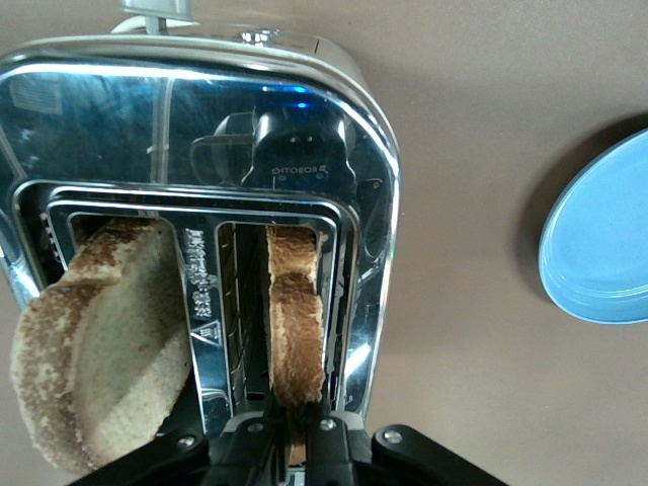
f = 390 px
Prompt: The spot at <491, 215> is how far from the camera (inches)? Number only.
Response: 13.4

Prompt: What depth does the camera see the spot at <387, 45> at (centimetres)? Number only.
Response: 27.2

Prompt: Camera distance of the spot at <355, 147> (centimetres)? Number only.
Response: 12.5

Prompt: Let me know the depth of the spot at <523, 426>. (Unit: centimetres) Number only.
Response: 49.7

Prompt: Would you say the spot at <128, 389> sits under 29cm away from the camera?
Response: Yes

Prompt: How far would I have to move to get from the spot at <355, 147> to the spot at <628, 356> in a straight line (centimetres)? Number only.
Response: 47.6

